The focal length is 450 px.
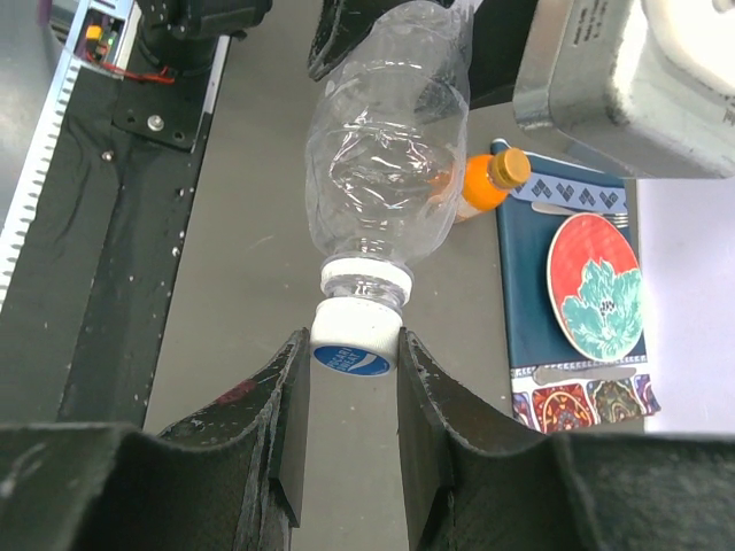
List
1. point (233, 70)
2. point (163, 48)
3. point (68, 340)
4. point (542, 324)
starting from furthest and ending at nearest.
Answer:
point (542, 324) → point (233, 70) → point (163, 48) → point (68, 340)

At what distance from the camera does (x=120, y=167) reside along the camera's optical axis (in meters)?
0.389

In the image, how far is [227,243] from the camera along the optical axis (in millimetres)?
429

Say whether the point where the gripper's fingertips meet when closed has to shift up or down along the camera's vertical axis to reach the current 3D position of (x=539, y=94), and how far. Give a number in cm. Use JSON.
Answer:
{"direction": "up", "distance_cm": 5.3}

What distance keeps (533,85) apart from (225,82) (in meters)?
0.442

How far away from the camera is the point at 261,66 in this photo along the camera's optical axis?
0.475m

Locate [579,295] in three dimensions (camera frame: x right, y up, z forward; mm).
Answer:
(306, -23, 646)

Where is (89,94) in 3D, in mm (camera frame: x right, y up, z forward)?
(-241, 160, 385)

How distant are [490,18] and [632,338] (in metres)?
0.629

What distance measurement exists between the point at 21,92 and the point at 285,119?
228 millimetres

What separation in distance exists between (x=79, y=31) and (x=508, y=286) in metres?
0.532

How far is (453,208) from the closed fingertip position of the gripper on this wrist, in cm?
6.1

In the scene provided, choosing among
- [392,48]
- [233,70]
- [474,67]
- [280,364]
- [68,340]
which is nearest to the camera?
[280,364]

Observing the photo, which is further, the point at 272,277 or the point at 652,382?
the point at 652,382

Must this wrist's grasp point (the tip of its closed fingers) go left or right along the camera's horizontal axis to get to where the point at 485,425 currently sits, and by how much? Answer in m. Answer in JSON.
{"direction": "right", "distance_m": 0.024}

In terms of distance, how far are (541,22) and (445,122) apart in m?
0.078

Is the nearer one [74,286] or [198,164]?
[74,286]

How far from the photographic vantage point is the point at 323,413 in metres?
0.448

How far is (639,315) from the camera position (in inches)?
27.45

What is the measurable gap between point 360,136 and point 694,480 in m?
0.139

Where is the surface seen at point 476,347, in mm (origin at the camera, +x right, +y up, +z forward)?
(134, -84, 555)

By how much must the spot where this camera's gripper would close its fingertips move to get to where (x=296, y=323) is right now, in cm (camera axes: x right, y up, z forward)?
(-6.7, -2.4, 30.1)

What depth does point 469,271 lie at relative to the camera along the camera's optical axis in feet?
1.868

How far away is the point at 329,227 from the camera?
154 millimetres

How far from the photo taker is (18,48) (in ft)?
1.209

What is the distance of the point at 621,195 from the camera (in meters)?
0.755

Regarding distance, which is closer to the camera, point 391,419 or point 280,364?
point 280,364
